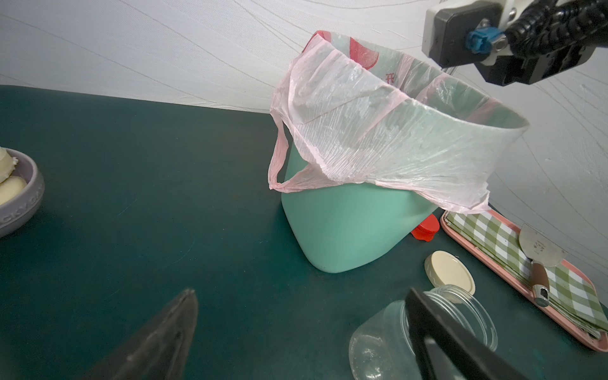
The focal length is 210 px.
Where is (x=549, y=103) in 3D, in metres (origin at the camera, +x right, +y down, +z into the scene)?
(0.647, -0.193, 0.552)

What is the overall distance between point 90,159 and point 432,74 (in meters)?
0.56

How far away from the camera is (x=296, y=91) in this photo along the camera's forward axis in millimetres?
222

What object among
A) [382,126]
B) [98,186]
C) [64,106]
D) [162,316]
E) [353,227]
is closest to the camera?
[162,316]

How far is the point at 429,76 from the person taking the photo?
0.32 meters

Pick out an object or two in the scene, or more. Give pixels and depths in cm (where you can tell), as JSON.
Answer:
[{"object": "pink bag", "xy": [361, 138], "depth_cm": 18.2}, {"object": "red lid", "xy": [425, 228]}]

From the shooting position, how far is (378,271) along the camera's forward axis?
0.36 metres

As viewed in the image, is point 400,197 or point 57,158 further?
point 57,158

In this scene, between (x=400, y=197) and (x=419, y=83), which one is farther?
(x=419, y=83)

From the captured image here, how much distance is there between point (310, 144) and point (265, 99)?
45.8 centimetres

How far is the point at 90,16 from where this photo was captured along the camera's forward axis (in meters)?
0.38

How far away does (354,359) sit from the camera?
0.26 meters

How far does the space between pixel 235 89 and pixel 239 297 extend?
481 mm

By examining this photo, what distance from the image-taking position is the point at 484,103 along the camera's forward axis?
26.8 centimetres

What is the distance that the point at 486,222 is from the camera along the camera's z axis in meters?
0.53

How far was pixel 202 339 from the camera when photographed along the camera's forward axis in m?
0.23

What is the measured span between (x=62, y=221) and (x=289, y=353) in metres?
0.33

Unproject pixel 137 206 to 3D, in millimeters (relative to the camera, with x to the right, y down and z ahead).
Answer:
(-243, 33, 319)
